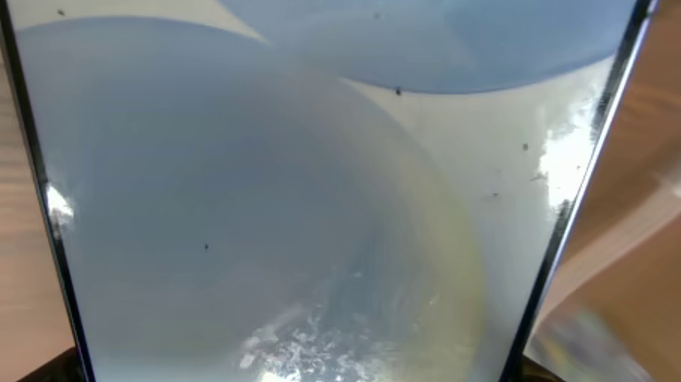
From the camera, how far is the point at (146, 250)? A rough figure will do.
About 7 centimeters.

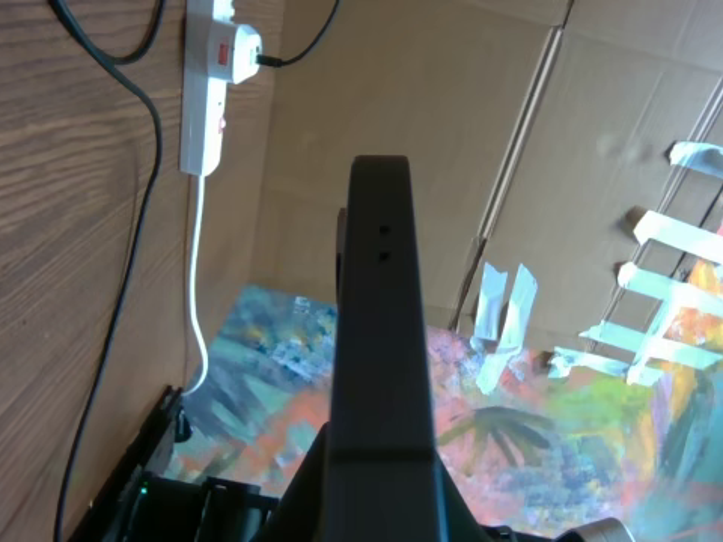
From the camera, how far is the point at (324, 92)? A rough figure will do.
About 85 centimeters.

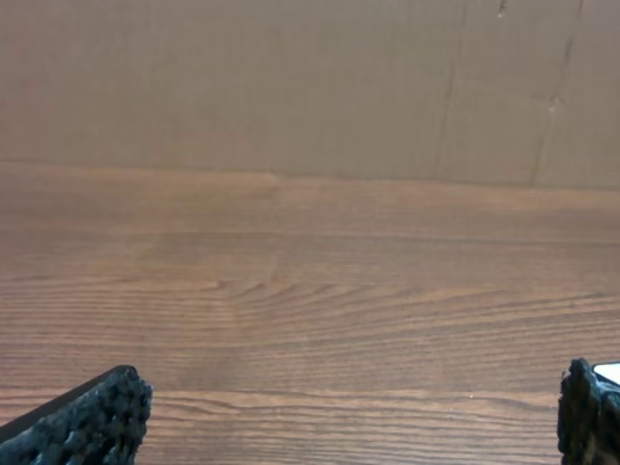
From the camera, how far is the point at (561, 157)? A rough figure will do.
About 59 centimeters.

